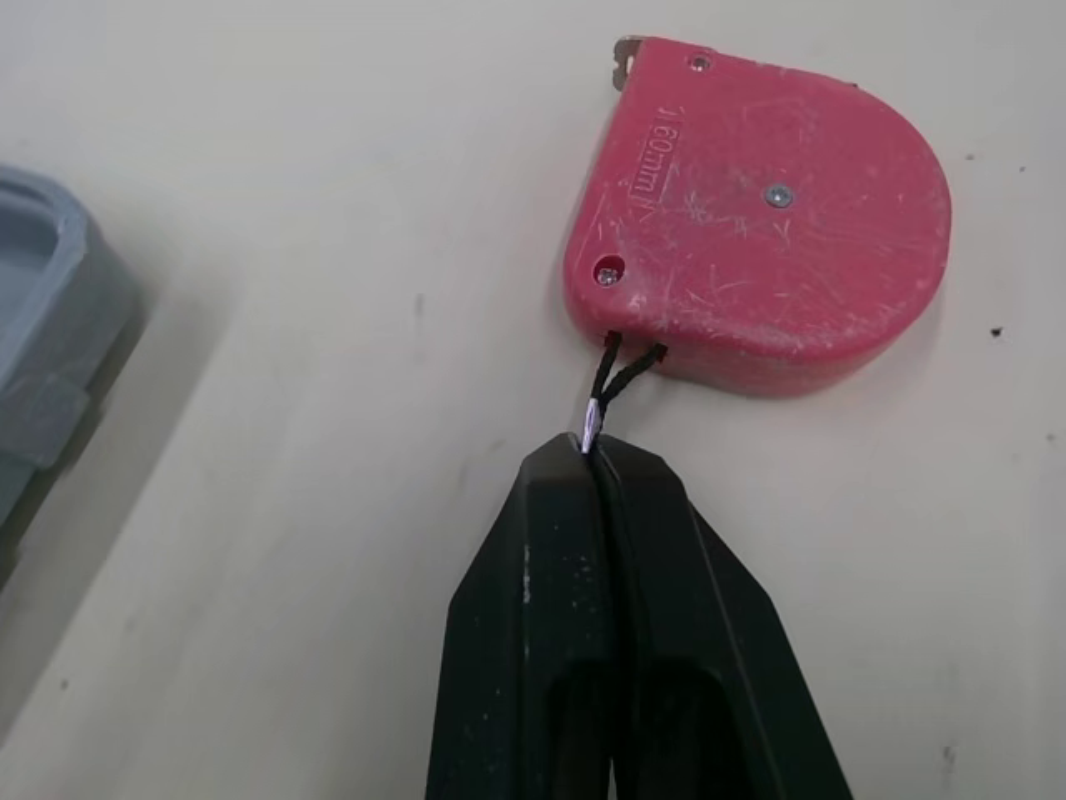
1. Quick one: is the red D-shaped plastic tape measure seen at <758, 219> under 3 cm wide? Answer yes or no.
no
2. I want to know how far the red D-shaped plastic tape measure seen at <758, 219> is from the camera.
10.1 cm
